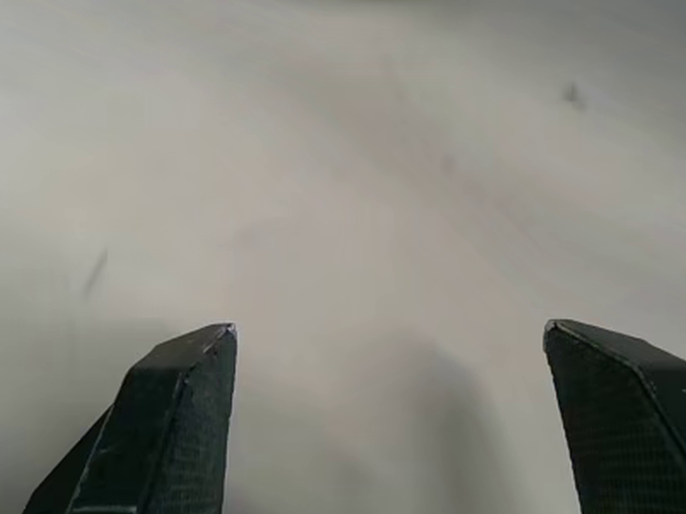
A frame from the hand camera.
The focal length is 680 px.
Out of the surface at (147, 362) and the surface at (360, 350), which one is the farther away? My answer is the surface at (360, 350).
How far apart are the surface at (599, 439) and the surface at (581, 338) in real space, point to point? Approximately 0.016 metres.
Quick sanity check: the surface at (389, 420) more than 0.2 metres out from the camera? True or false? False.
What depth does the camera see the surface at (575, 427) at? Close to 0.097 metres.
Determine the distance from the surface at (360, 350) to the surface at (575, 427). Looks like 0.038 metres.
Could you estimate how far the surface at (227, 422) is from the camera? The camera is 0.102 metres from the surface at (227, 422).
